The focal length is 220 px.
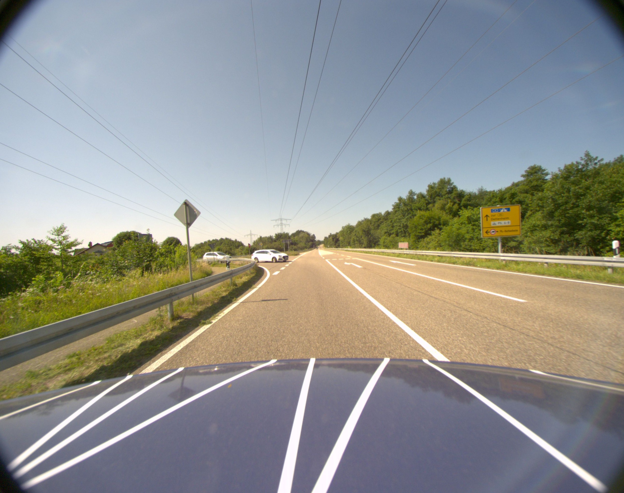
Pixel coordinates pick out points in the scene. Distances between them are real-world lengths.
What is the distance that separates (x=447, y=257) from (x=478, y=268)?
4414mm

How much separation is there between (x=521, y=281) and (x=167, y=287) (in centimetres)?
1483

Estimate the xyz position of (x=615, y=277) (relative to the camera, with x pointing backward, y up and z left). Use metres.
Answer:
(-7.22, -0.93, -9.98)

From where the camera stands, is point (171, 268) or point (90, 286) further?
point (171, 268)

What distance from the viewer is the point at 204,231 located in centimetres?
737

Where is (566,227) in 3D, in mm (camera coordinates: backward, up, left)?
(-17536, 1740, -20241)

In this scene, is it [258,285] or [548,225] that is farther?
[548,225]

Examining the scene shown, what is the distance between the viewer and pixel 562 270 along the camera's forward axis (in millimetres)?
8595

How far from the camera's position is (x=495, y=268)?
36.7 ft

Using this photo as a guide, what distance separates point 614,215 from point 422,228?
19.7 meters

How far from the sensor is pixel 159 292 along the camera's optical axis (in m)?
9.40

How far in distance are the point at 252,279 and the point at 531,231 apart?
23916mm

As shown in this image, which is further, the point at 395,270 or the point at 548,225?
the point at 548,225

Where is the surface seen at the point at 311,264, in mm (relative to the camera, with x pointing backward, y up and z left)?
(-20472, -1430, 151)

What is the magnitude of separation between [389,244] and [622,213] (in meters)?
31.0

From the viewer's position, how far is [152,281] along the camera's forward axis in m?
10.8

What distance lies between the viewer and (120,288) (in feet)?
29.7

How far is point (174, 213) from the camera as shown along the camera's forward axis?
19.6 feet

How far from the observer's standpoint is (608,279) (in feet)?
22.9

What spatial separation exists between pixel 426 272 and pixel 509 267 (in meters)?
3.65

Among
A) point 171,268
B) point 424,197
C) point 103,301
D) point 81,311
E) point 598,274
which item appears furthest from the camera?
point 424,197

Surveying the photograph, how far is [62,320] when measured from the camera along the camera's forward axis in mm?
5486

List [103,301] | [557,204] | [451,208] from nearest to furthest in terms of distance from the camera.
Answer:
[103,301], [557,204], [451,208]
